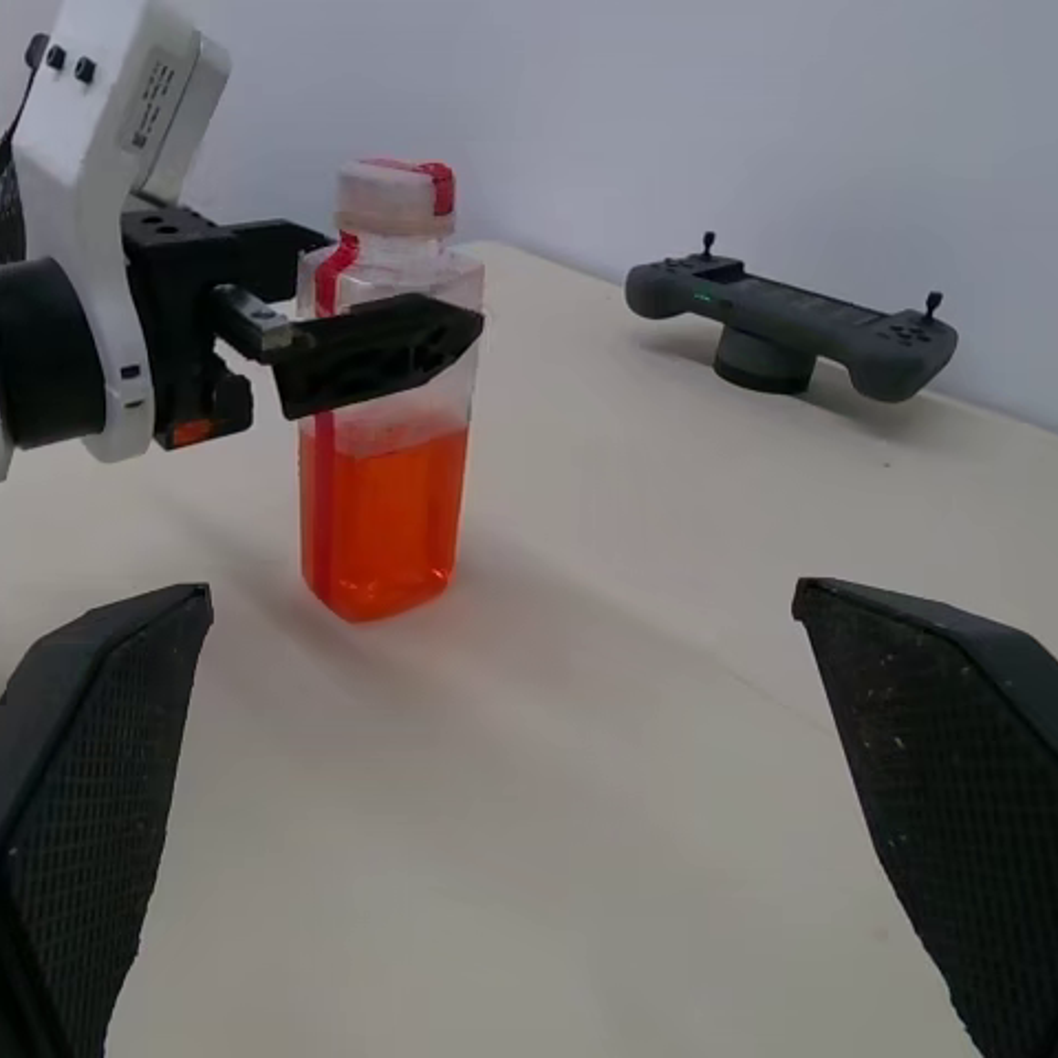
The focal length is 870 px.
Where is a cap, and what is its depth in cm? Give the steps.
Pixel: (389, 197)
Opposite edges: (337, 193), (454, 202)
Size in pixels = sqrt((454 - 337)^2 + (202 - 193)^2) = 117 px
Real size ≈ 3.7 cm
Depth = focal length * real size / size in pixels = 870 * 3.7 / 117 = 27.5 cm
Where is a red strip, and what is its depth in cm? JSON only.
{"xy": [329, 274], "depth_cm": 26.8}
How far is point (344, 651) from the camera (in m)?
0.31
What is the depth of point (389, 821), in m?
0.25
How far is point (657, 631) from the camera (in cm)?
33.8
